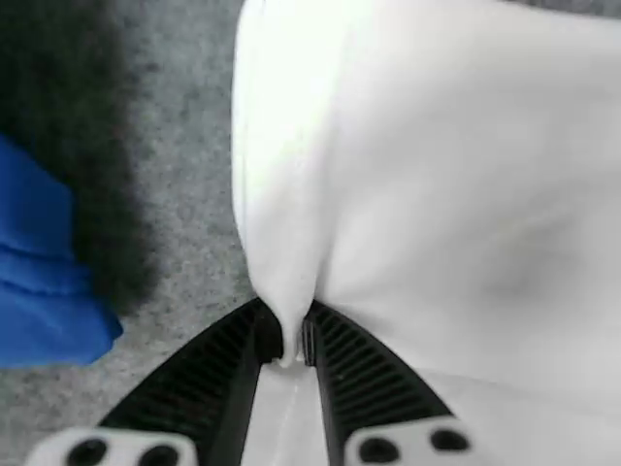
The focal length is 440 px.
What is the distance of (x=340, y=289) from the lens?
11.5 centimetres

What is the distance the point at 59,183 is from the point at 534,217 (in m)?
0.108

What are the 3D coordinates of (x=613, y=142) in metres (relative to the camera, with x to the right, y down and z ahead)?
(0.070, -0.019, 0.098)

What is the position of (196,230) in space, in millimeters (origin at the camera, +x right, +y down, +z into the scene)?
(-25, 1, 108)

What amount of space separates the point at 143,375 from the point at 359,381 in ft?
0.221

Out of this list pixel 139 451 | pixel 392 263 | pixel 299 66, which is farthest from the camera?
pixel 392 263

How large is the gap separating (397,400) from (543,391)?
0.062 m

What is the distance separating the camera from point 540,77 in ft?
0.306

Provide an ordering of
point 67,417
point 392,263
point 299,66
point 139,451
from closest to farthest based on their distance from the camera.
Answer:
1. point 139,451
2. point 299,66
3. point 392,263
4. point 67,417

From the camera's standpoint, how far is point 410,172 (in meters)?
0.102

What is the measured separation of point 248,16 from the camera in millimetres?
89

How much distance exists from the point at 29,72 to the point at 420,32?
82mm

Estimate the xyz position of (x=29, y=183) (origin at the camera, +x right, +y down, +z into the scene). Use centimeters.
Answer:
(-5.0, -0.8, 8.1)

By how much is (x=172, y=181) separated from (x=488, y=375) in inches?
3.85

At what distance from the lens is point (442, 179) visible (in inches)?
4.07

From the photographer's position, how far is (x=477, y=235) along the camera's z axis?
0.362 ft

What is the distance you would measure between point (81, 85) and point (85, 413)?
95 millimetres

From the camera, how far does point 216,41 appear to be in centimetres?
9.0

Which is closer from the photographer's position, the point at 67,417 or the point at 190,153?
the point at 190,153

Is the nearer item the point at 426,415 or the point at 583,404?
the point at 426,415

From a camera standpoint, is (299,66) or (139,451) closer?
(139,451)

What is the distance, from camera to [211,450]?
74 millimetres

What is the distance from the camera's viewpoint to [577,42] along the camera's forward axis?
90 mm
